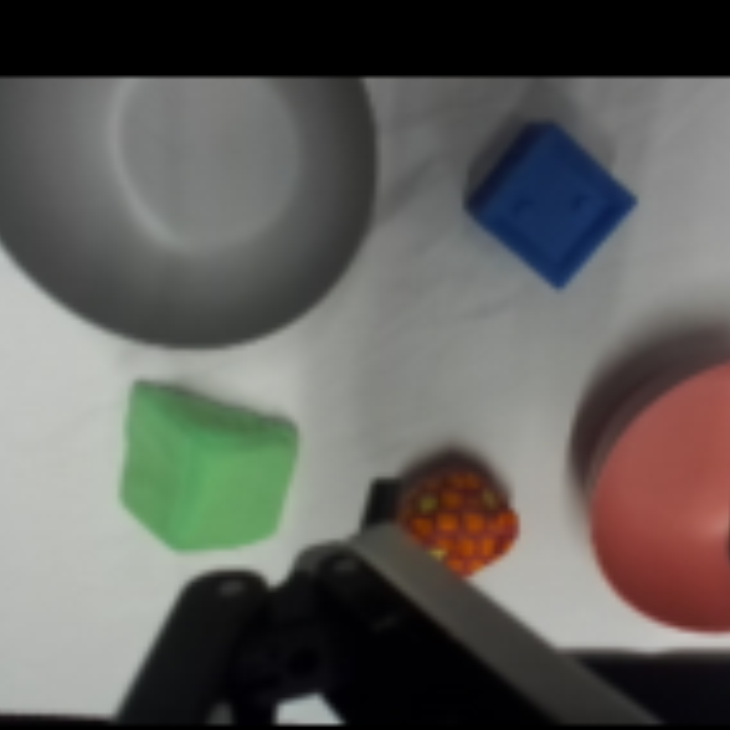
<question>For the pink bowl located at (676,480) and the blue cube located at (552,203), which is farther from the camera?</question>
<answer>the pink bowl</answer>
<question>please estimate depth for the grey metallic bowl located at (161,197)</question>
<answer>about 35.0 cm</answer>
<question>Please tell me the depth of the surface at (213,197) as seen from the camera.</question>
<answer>about 34.9 cm</answer>
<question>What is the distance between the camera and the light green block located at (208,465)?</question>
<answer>about 34.6 cm</answer>
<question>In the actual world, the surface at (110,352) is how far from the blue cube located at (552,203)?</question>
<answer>about 25.9 cm</answer>
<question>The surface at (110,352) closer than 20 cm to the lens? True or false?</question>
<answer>false</answer>
